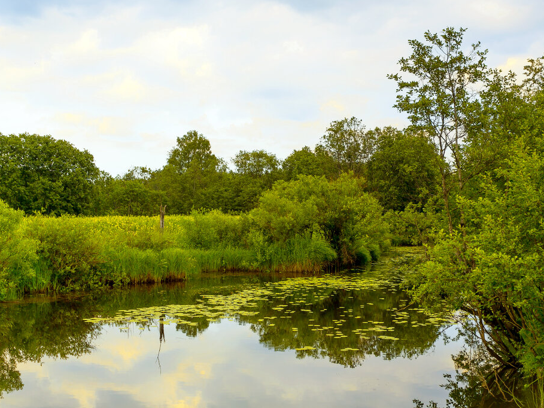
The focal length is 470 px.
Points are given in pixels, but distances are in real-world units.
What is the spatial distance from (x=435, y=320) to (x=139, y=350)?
7.11m

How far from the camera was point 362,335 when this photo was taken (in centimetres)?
1019

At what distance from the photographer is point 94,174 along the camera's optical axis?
53.6 meters

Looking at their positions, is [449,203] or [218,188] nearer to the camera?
[449,203]

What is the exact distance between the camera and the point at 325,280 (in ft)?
63.3

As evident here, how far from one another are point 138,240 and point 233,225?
561 centimetres

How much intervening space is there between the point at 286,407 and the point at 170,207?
2489 inches

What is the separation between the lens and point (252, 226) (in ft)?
76.6

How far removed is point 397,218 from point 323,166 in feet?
161

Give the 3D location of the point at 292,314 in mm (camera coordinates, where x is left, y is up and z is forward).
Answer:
(-552, -2917, 12362)

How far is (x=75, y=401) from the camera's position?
22.1 feet

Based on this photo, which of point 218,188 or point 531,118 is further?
point 218,188

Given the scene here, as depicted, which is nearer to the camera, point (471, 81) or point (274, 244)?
point (471, 81)

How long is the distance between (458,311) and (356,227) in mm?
10604

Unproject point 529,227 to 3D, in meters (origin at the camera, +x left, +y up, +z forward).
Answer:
(-3.43, -0.32, 6.24)

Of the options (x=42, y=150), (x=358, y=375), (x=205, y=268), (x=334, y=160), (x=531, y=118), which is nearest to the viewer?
(x=358, y=375)

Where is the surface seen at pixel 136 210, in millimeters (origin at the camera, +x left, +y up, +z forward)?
(17773, -925, 62545)

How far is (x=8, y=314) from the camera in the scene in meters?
12.2

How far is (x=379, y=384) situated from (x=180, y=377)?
3.22 m

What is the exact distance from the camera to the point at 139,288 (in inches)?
676

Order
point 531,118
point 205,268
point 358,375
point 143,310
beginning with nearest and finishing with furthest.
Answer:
point 358,375
point 531,118
point 143,310
point 205,268

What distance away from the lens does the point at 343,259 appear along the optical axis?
2428cm

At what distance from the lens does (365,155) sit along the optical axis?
194ft
